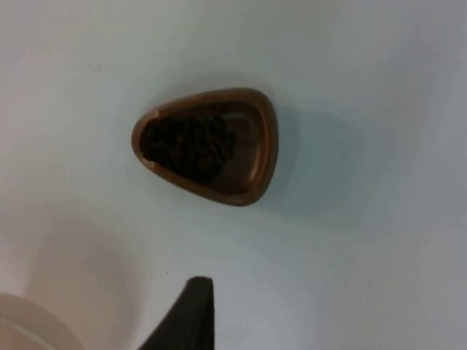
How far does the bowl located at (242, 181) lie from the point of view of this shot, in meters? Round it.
Roughly 0.29 meters from the viewpoint.
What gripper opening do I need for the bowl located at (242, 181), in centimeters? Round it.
Somewhere near 7 centimeters.
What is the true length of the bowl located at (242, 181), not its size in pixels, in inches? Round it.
Best guess, 4 inches.
